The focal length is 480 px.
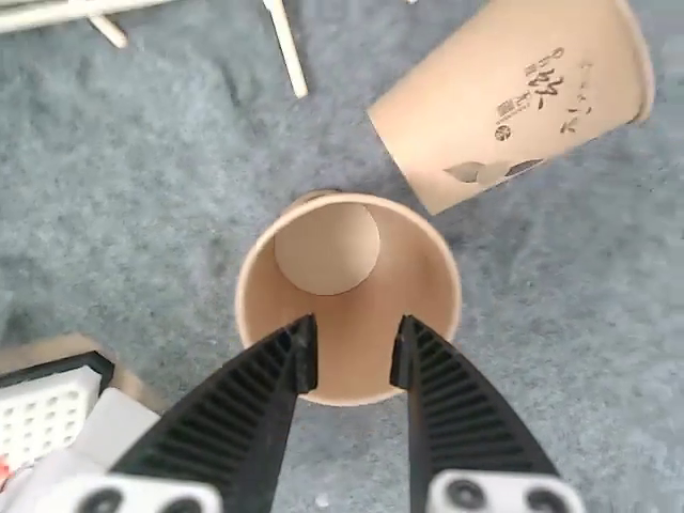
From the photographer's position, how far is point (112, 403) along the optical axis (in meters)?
0.24

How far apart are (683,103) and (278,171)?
0.21 metres

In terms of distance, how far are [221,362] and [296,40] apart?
163 millimetres

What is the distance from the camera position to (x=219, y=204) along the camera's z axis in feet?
0.76

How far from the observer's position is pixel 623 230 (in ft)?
0.87

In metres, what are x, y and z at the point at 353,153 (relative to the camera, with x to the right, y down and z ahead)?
(0.008, -0.047, 0.232)

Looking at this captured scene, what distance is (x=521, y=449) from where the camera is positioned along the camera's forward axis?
0.287 ft

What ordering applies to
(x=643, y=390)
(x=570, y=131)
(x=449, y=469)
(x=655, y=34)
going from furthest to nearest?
1. (x=643, y=390)
2. (x=655, y=34)
3. (x=570, y=131)
4. (x=449, y=469)

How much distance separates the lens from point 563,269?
26.7 centimetres

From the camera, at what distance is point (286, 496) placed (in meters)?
0.29

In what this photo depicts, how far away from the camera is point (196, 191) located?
227 mm

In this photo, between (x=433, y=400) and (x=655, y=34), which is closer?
(x=433, y=400)

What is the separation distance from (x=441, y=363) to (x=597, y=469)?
0.911 ft

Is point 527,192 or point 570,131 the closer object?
point 570,131

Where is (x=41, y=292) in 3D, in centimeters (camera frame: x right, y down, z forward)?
(-14.2, 1.9, 23.4)

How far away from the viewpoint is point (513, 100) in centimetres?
17.4

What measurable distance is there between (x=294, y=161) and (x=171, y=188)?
5.8 cm

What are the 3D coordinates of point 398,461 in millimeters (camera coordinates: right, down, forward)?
(37, 126, 293)

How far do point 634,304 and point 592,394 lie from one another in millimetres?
61

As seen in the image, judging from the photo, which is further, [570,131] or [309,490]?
[309,490]

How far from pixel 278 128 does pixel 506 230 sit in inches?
5.04

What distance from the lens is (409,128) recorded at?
18.5 cm

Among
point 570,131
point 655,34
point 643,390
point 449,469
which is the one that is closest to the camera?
point 449,469
